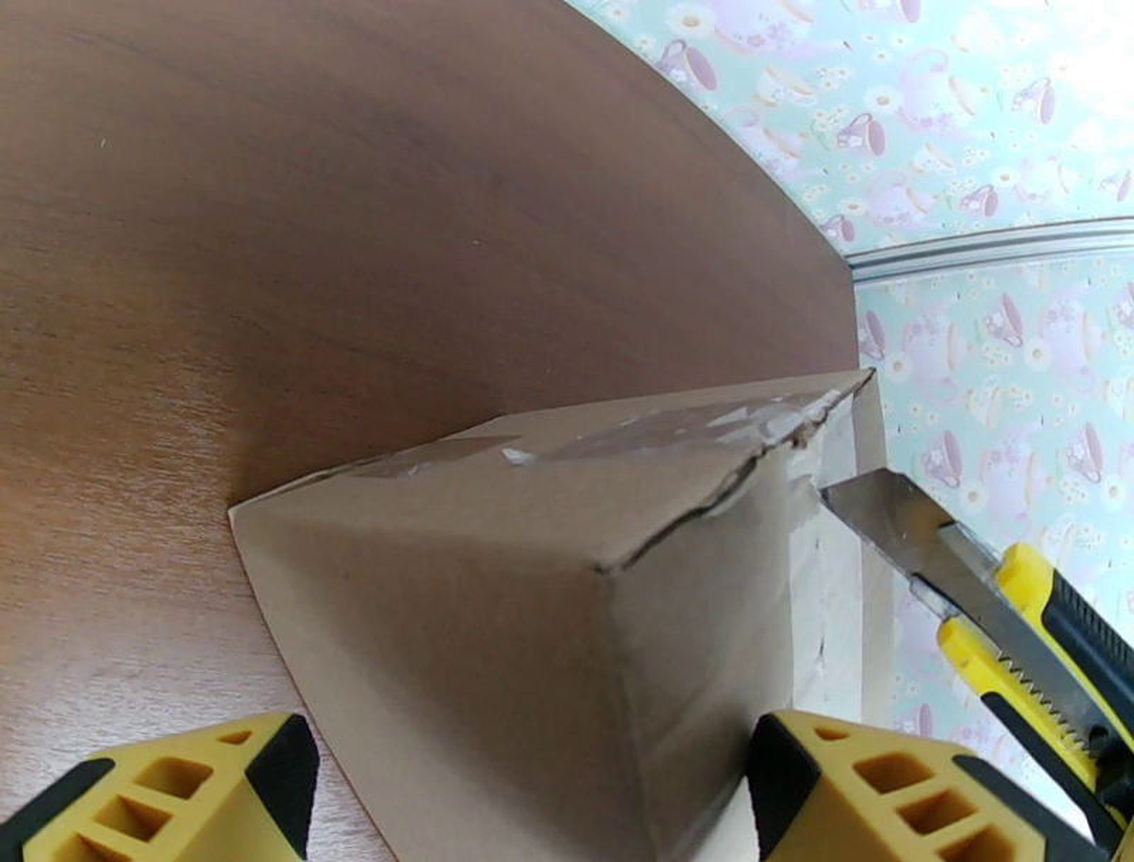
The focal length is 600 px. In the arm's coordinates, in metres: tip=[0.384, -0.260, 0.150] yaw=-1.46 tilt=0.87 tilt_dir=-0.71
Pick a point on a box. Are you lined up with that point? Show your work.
Box: at (540, 617)
Going straight down, the gripper lands at: (551, 740)
Error right in the image ≈ -0.014 m
Error up in the image ≈ 0.026 m
Image right, in the arm's axes = (cos(yaw), sin(yaw)) = (cos(-1.46), sin(-1.46)) = (0.111, -0.994)
Image up, in the arm's axes = (-sin(yaw), cos(yaw)) = (0.994, 0.111)
Move = error right × image right + error up × image up = -0.014 × (0.111, -0.994) + 0.026 × (0.994, 0.111) = (0.024, 0.017) m
New position = tip + move = (0.384, -0.260) + (0.024, 0.017) = (0.408, -0.243) m
Length of the move = √(0.024² + 0.017²) = 0.029 m
Lined up (within 0.02 m)? 0.029 ≥ 0.02, so no
